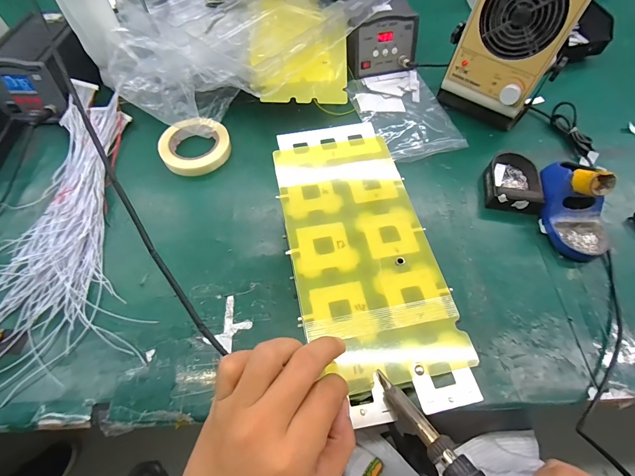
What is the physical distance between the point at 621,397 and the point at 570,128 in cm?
43.2

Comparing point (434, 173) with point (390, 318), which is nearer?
point (390, 318)

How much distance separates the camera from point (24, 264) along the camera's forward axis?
456 millimetres

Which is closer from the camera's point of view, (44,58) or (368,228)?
(368,228)

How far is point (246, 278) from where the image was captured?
0.47 m

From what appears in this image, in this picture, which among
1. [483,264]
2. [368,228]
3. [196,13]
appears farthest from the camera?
[196,13]

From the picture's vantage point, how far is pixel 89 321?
434 millimetres

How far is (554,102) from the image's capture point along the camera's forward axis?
627 mm

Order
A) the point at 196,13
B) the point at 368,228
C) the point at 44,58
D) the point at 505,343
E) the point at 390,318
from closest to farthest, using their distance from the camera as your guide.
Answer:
the point at 390,318 < the point at 368,228 < the point at 505,343 < the point at 44,58 < the point at 196,13

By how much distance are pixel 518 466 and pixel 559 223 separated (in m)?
0.36

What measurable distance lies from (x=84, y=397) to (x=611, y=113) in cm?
92.6

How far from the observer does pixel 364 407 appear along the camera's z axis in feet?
0.87

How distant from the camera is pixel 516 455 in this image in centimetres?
49.7

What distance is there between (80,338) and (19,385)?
0.07m

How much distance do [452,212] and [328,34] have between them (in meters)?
0.35

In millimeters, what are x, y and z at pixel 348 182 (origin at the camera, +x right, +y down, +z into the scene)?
(35, -62, 377)

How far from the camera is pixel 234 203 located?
1.781 ft

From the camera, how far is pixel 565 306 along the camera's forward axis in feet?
1.46

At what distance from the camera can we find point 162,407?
39.0 centimetres

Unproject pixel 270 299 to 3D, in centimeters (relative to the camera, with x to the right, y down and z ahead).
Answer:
(-6.4, 8.5, 45.9)

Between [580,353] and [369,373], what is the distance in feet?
1.04

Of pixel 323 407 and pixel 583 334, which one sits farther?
pixel 583 334

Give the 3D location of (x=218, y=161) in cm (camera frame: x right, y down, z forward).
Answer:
(-17.1, -13.3, 58.1)
